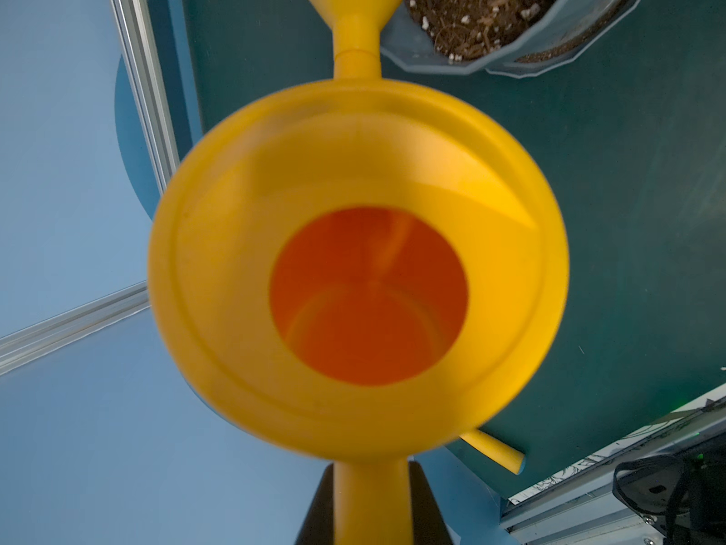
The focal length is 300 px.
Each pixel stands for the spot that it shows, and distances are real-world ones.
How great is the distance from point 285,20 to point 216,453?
0.53 metres

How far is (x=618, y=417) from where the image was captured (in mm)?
278

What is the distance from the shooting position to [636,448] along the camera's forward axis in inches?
10.89

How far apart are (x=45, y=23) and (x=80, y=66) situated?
4.1 cm

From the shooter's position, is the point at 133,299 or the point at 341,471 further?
the point at 133,299

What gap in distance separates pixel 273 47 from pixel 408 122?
15.44 inches

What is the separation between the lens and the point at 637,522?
29.5cm

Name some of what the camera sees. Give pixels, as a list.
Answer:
- yellow watering can (357, 265)

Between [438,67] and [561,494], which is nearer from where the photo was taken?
[438,67]

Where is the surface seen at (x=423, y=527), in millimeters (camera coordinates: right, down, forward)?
(12, 47, 56)

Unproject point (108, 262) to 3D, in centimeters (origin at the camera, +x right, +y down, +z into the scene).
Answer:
(-43.2, -1.3, 55.0)

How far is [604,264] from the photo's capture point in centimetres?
24.1

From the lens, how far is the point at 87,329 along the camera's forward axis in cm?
54.0

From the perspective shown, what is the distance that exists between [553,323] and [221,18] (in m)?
0.52

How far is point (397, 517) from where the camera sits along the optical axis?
0.173 ft

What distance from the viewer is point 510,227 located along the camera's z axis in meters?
0.07

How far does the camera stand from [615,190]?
0.724 ft

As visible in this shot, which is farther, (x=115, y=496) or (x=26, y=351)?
(x=26, y=351)
